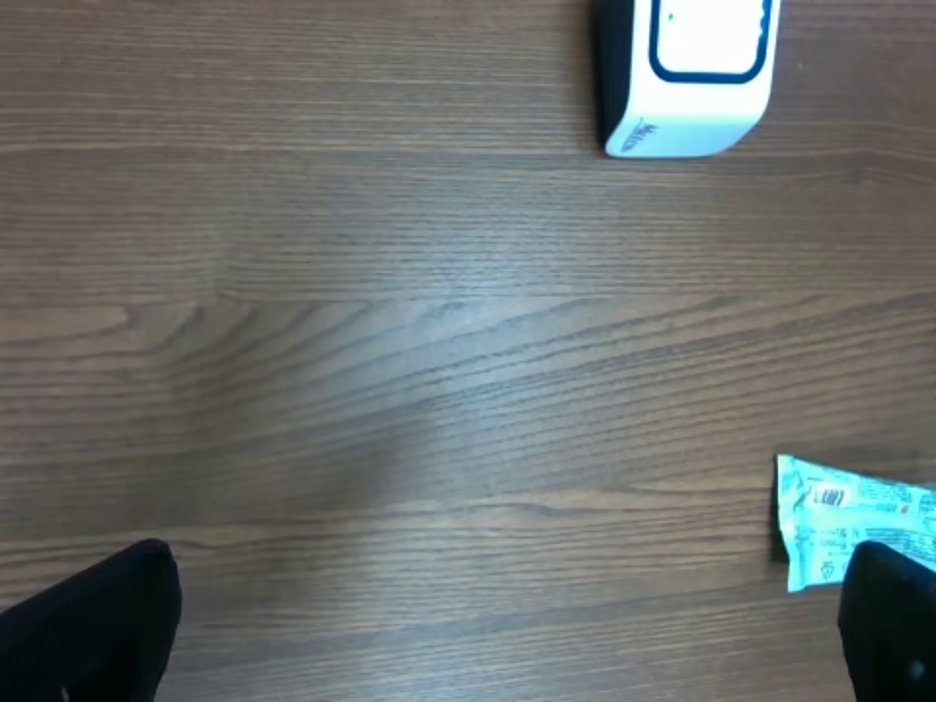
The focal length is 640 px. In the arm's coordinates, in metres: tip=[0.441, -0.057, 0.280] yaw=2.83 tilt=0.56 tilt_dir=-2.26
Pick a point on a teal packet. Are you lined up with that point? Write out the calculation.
Teal packet: pixel (845, 507)
Spot straight below the gripper: (388, 437)
Error right in the image ≈ 0.293 m
Error up in the image ≈ -0.045 m
Image right, in the arm's axes = (cos(yaw), sin(yaw)) = (cos(2.83), sin(2.83)) = (-0.952, 0.307)
Image up, in the arm's axes = (-sin(yaw), cos(yaw)) = (-0.307, -0.952)
Move = error right × image right + error up × image up = 0.293 × (-0.952, 0.307) + (-0.045) × (-0.307, -0.952) = (-0.265, 0.133) m
Goal = tip + move = (0.441, -0.057) + (-0.265, 0.133) = (0.176, 0.076) m
Length of the move = √((-0.265)² + 0.133²) = 0.297 m
Lined up (within 0.02 m)? 0.297 ≥ 0.02, so no
